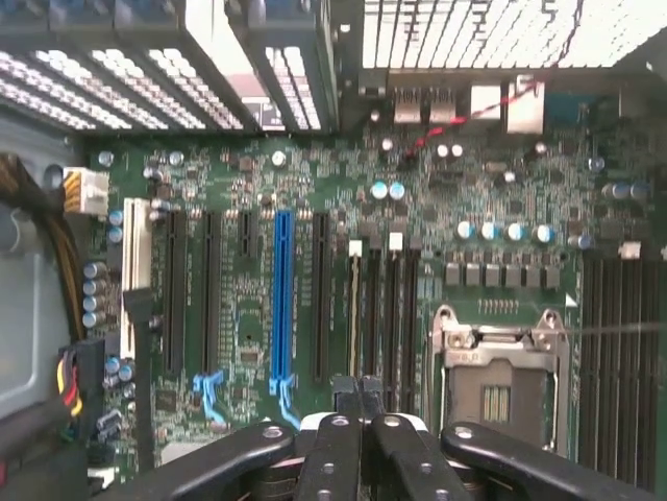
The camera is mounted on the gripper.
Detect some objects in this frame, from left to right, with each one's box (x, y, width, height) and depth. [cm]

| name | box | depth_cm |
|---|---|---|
| cylindrical capacitor | [82, 279, 24, 16] | 22.6 |
| cylindrical capacitor | [82, 295, 23, 17] | 22.7 |
| cylindrical capacitor | [82, 311, 24, 18] | 22.6 |
| cylindrical capacitor | [83, 262, 24, 18] | 22.7 |
| green computer motherboard | [90, 120, 577, 364] | 21.6 |
| cylindrical capacitor | [107, 226, 16, 18] | 22.5 |
| cylindrical capacitor | [108, 210, 15, 15] | 22.5 |
| white expansion slot | [120, 198, 32, 161] | 21.7 |
| cylindrical capacitor | [143, 167, 21, 16] | 22.1 |
| black expansion slot | [163, 211, 25, 164] | 22.3 |
| black expansion slot | [201, 212, 21, 163] | 22.2 |
| blue expansion slot | [270, 211, 25, 185] | 22.0 |
| black expansion slot | [312, 212, 19, 170] | 21.8 |
| black expansion slot | [363, 235, 18, 140] | 22.2 |
| black memory slot | [382, 252, 19, 160] | 22.1 |
| black expansion slot | [400, 238, 21, 175] | 22.0 |
| cylindrical capacitor | [456, 221, 19, 19] | 21.3 |
| cylindrical capacitor | [505, 222, 20, 20] | 21.2 |
| cylindrical capacitor | [533, 224, 22, 20] | 21.1 |
| cylindrical capacitor | [602, 182, 29, 18] | 20.9 |

